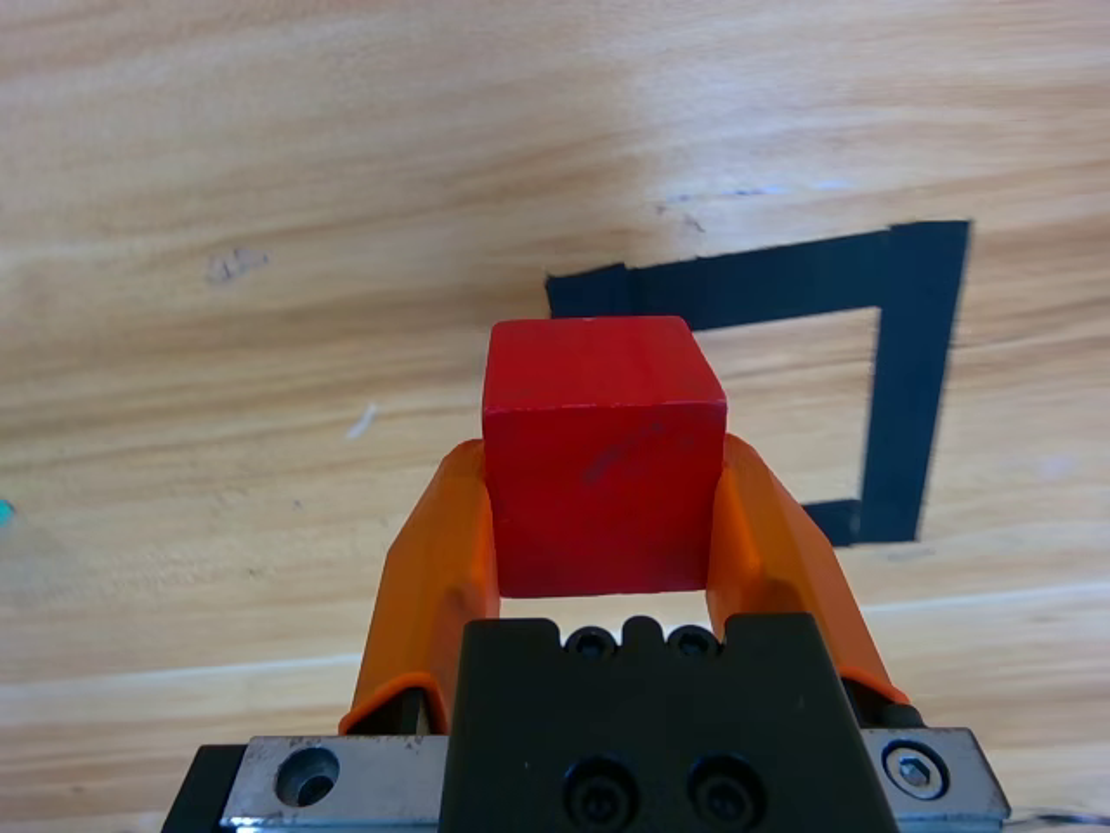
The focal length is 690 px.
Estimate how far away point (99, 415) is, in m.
0.195
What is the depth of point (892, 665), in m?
0.247
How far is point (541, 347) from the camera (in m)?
0.127
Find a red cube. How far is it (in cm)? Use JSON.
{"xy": [602, 455], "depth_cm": 11.2}
